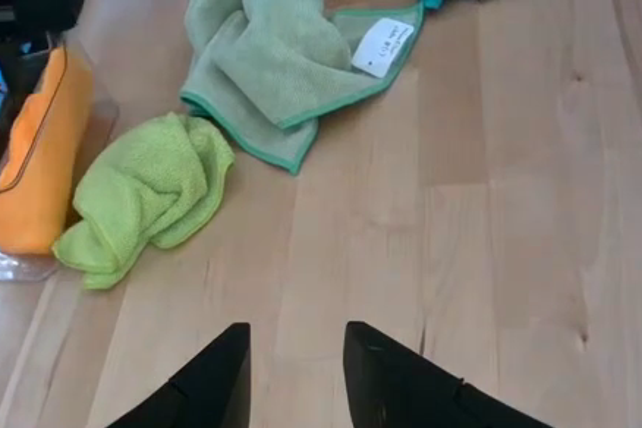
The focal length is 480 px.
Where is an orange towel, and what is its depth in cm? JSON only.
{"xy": [18, 224], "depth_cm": 43.1}
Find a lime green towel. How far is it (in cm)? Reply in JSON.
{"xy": [151, 185], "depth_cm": 40.6}
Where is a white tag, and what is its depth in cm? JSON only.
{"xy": [380, 49], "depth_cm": 41.1}
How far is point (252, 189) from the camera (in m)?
0.412
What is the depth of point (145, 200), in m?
0.403
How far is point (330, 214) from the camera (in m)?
0.372
